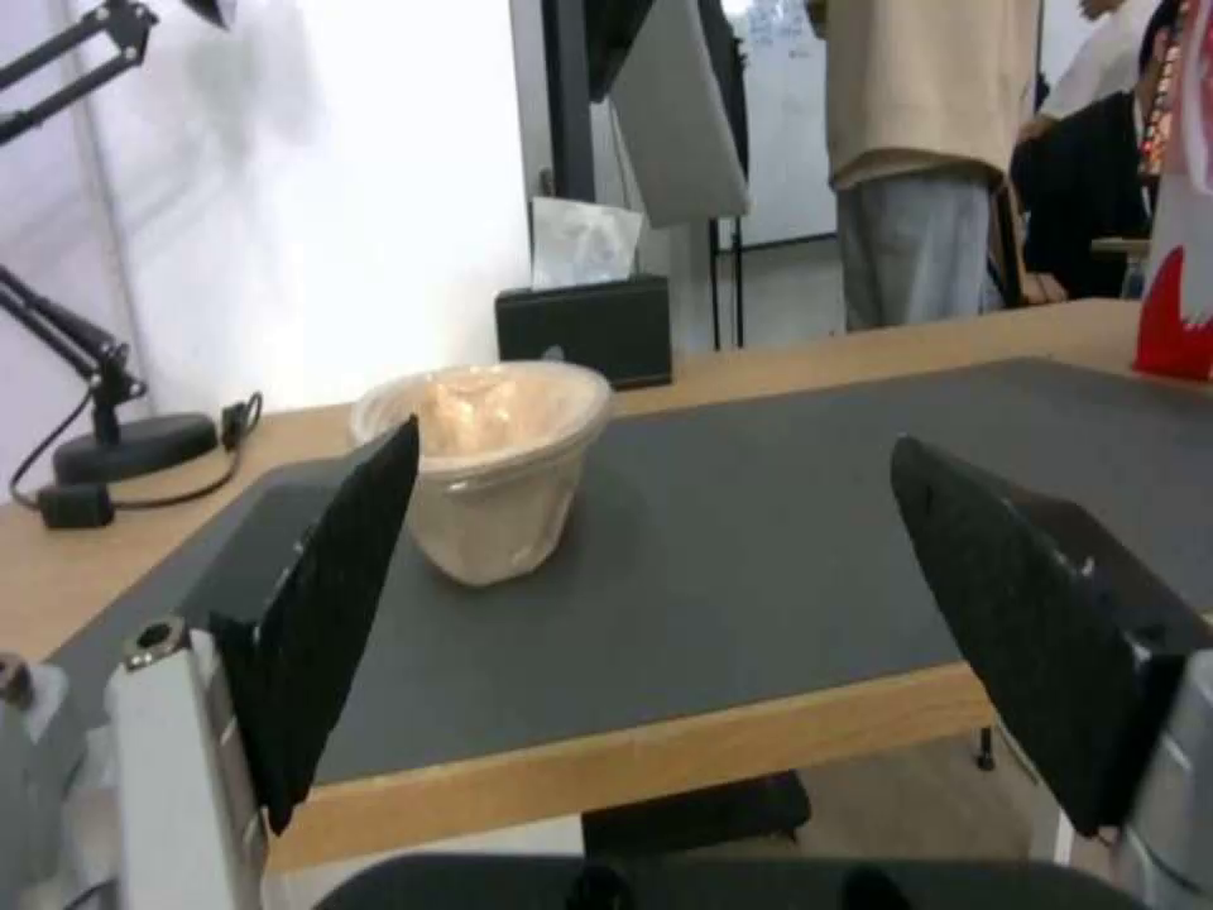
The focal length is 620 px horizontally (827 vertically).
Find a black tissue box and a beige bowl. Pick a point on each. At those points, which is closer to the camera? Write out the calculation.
Black tissue box: at (608, 326), depth ~ 70.1 cm
Beige bowl: at (503, 456), depth ~ 28.1 cm
Comparison: 28.1 < 70.1
Answer: beige bowl
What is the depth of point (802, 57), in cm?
267.5
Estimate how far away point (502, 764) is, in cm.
24.0
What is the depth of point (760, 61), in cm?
267.8
